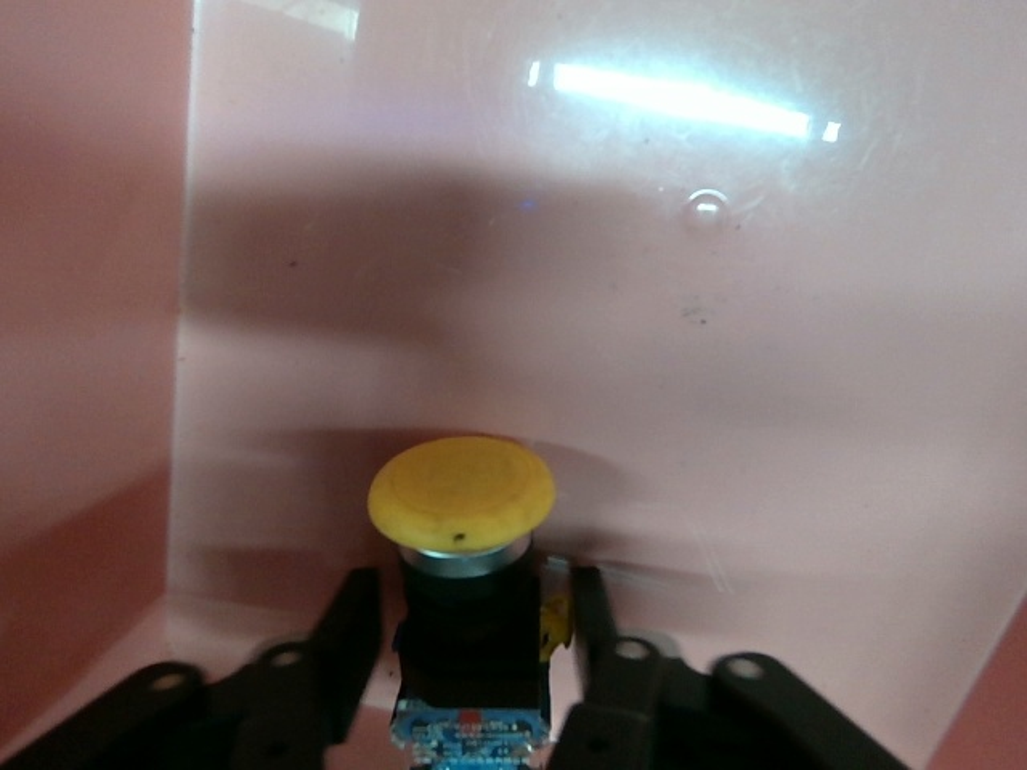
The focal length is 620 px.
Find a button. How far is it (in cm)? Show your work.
Position in the image: (462, 501)
Opposite edges: (368, 494), (556, 494)
Apparent size = 556 - 368 = 188 px
Real size ≈ 3.9 cm
Depth = focal length · real size / apparent size = 620 · 3.9 / 188 = 12.9 cm
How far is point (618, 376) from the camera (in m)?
0.142
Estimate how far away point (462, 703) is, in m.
0.134
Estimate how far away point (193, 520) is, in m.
0.161
